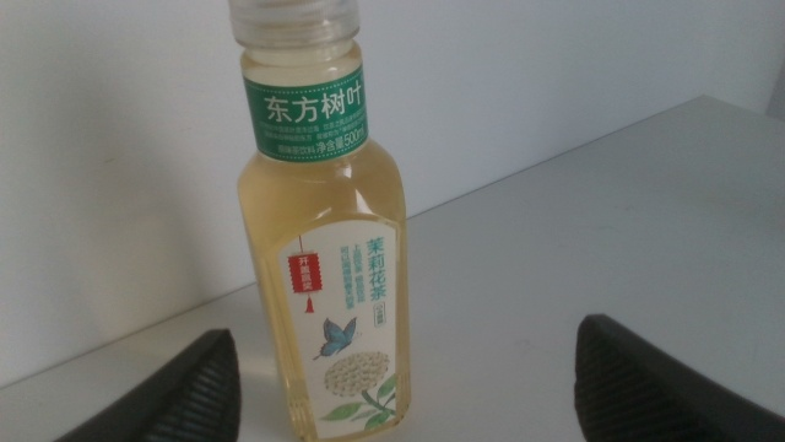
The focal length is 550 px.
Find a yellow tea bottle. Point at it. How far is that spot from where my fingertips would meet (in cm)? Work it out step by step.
Where the fingertips would meet: at (410, 365), depth: about 11.9 cm
Yellow tea bottle: at (321, 233), depth: about 20.1 cm
Forward = object depth - fingertip depth = 20.1 - 11.9 = 8.2 cm
Right of the fingertips: about -2.9 cm
Down from the fingertips: about -2.6 cm
Total distance = sqrt(forward^2 + right^2 + down^2) = sqrt(8.2^2 + (-2.9)^2 + (-2.6)^2) = 9.1 cm
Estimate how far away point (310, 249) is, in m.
0.201
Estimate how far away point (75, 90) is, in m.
0.257
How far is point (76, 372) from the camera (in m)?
0.316
